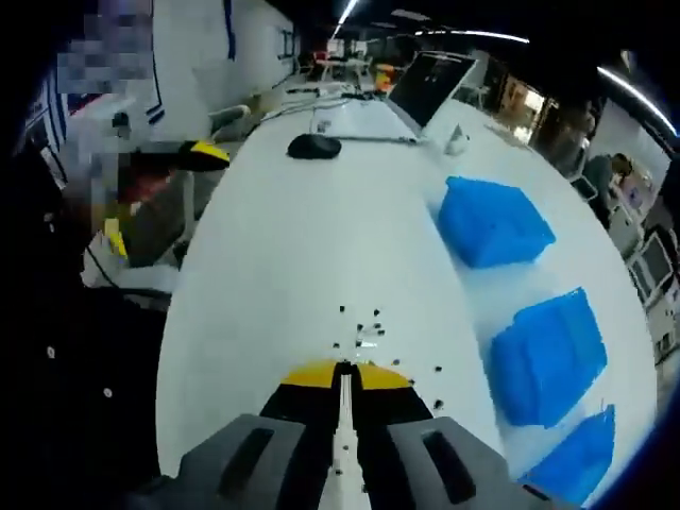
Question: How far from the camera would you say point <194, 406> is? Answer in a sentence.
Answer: As far as I can tell, point <194, 406> is 134 millimeters from the camera.

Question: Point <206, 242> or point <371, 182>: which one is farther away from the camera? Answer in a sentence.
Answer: Between point <206, 242> and point <371, 182>, the greater distance from the camera belongs to point <371, 182>.

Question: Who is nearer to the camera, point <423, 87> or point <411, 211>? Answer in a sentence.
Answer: In the comparison between point <423, 87> and point <411, 211>, the closer to the camera is point <411, 211>.

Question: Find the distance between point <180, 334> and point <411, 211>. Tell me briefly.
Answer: From point <180, 334> to point <411, 211> it is 323 millimeters.

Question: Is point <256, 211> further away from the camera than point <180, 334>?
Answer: yes

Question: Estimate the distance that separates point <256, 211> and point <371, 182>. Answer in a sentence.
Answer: A string stretched from point <256, 211> to point <371, 182> would measure 179 millimeters.

